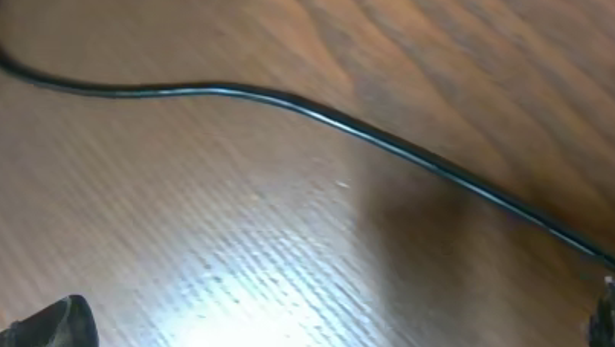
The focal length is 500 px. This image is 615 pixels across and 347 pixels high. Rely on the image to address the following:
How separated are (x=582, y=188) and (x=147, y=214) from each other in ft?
0.495

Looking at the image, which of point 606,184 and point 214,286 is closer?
point 606,184

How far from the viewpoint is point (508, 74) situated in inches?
6.10

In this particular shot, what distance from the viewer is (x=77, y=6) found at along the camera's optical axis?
0.691ft

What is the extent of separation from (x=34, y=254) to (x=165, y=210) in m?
0.062

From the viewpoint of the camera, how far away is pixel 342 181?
0.553 feet

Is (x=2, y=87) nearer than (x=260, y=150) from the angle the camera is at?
No

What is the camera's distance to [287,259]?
17.2 cm

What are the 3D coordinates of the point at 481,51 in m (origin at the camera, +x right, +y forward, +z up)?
(0.057, 0.158, 0.040)

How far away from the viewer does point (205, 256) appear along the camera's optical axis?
0.596 feet

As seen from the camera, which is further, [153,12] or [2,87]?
[2,87]

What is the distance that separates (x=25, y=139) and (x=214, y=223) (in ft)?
0.314

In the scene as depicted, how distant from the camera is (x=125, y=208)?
19.4 centimetres

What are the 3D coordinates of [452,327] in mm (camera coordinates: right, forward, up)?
(45, 153, -48)

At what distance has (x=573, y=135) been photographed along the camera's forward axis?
0.147m

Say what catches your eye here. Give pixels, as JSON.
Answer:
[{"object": "cable", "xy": [383, 142]}]

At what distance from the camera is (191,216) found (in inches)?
7.28

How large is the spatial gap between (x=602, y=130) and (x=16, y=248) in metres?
0.222
